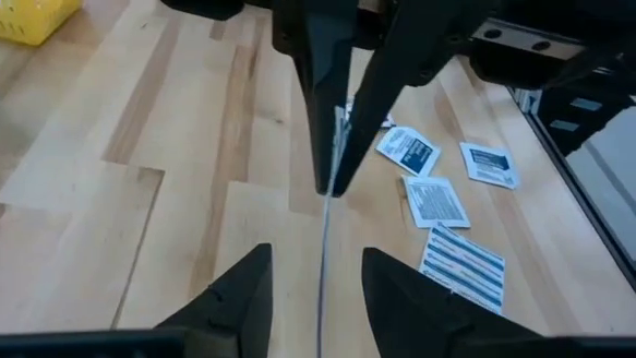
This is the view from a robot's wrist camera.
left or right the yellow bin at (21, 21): left
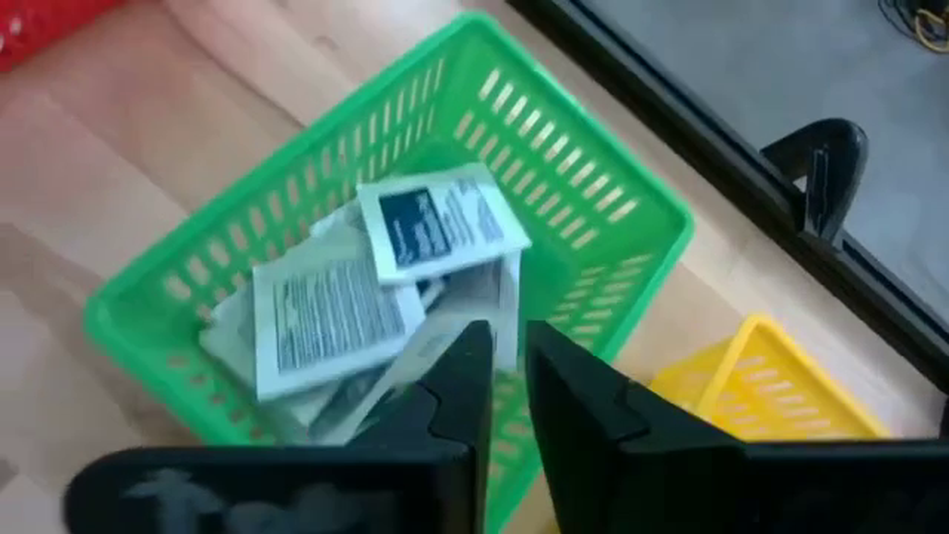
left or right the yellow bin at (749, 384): right
